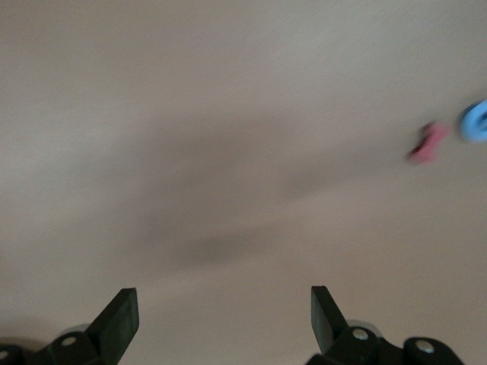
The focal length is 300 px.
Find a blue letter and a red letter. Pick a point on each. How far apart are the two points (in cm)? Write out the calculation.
Blue letter: pixel (475, 119), depth ≈ 24.4 cm
Red letter: pixel (428, 143), depth ≈ 25.6 cm
Difference across the image ≈ 3.8 cm
Depth difference = 25.6 - 24.4 = 1.2 cm
Distance = √(difference across the image² + depth difference²) = √(3.8² + 1.2²) = 4.0 cm
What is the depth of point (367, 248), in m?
0.289
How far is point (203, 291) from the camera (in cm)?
31.1
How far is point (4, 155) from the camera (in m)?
0.279
